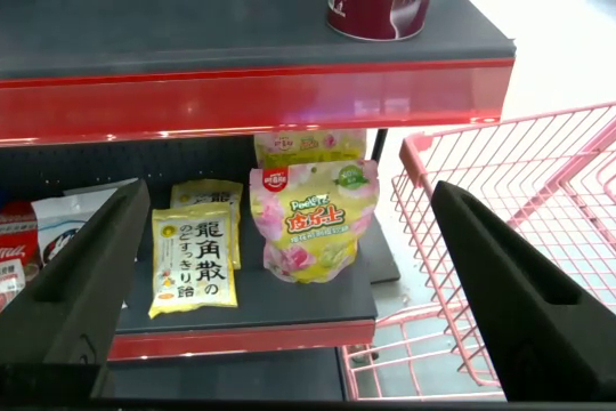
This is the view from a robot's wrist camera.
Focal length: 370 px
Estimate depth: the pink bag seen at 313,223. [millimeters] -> 507mm.
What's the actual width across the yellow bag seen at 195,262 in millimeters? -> 122mm.
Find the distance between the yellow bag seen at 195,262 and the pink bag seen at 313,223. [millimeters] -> 199mm.
